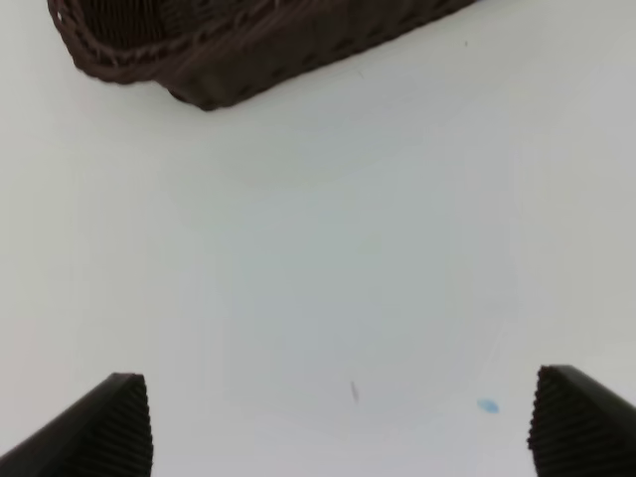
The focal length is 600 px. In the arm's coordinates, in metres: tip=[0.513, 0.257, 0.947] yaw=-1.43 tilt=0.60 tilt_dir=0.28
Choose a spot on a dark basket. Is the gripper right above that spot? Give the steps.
Dark basket: pixel (247, 51)
Where the gripper would land: (365, 368)
Error right in the image ≈ -0.053 m
Error up in the image ≈ 0.156 m
Image right, in the arm's axes = (cos(yaw), sin(yaw)) = (cos(-1.43), sin(-1.43)) = (0.140, -0.990)
Image up, in the arm's axes = (-sin(yaw), cos(yaw)) = (0.990, 0.140)
Move = error right × image right + error up × image up = -0.053 × (0.140, -0.990) + 0.156 × (0.990, 0.140) = (0.147, 0.074) m
New position = tip + move = (0.513, 0.257) + (0.147, 0.074) = (0.660, 0.331) m
Distance to move = √(0.147² + 0.074²) = 0.165 m
Lined up (within 0.02 m)? 0.165 ≥ 0.02, so no
